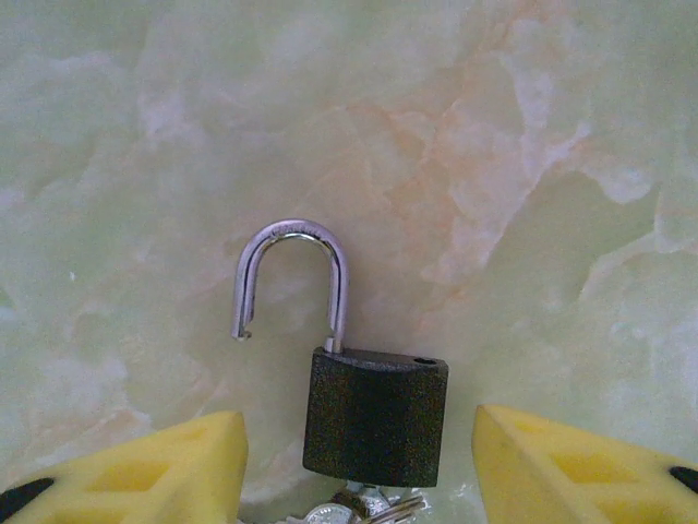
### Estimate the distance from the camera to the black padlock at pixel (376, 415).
Approx. 3.8 inches

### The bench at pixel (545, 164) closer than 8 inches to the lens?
Yes

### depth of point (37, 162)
Approx. 4.2 inches

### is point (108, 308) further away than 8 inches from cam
No

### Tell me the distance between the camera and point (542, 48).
Approx. 4.3 inches

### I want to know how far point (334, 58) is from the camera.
Approx. 4.2 inches

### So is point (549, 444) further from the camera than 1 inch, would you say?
Yes

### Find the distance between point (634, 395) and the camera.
Approx. 4.4 inches

